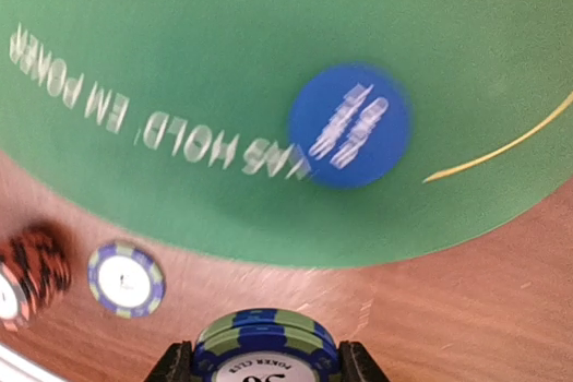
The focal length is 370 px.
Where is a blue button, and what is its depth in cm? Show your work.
Pixel: (351, 114)
Edge pixels: (321, 72), (380, 177)
Size in the image = √((380 − 321)² + (177 − 72)²) = 120 px
Physical size ≈ 4.9 cm
Distance from the camera = focal length × physical size ÷ size in the image = 370 × 4.9 ÷ 120 = 15.1 cm
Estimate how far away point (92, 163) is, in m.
0.153
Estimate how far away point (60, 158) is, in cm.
15.3
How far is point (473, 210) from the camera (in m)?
0.153
